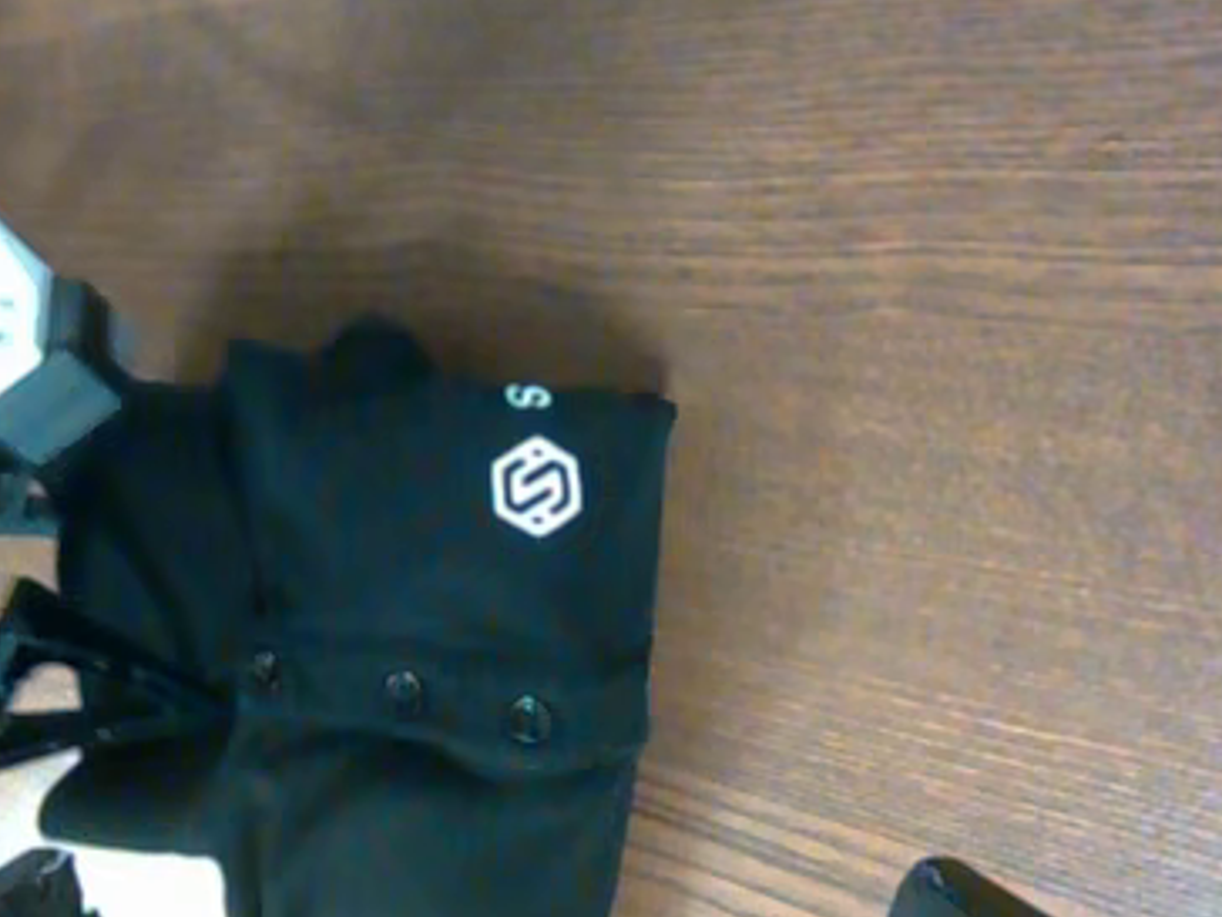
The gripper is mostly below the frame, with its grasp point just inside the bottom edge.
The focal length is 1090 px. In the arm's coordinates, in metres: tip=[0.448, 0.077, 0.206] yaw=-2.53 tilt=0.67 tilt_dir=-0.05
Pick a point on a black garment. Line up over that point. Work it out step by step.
Black garment: at (290, 545)
Where the gripper would land: (938, 623)
Gap right in the image ~ -0.164 m
Gap up in the image ~ 0.016 m
Image right, in the arm's axes = (cos(yaw), sin(yaw)) = (cos(-2.53), sin(-2.53)) = (-0.819, -0.574)
Image up, in the arm's axes = (-sin(yaw), cos(yaw)) = (0.574, -0.819)
Move = gap right * image right + gap up * image up = -0.164 * (-0.819, -0.574) + 0.016 * (0.574, -0.819) = (0.143, 0.081) m
Goal = tip + move = (0.448, 0.077) + (0.143, 0.081) = (0.591, 0.158) m
Distance to move = sqrt(0.143**2 + 0.081**2) = 0.164 m
Already lined up (within 0.02 m)? 0.164 >= 0.02, so no
